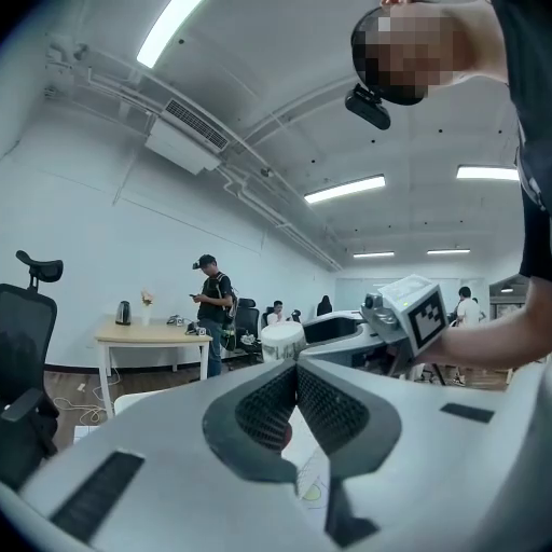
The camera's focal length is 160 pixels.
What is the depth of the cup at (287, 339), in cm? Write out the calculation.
Physical size ≈ 5.2 cm
Endpoints: (261, 344), (304, 337)
Size in the image = √((304 − 261)² + (344 − 337)²) = 44 px
Depth = focal length × physical size / size in the image = 160 × 5.2 / 44 = 18.9 cm
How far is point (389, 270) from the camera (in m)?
5.359
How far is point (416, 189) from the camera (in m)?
2.775
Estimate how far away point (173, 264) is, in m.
2.025
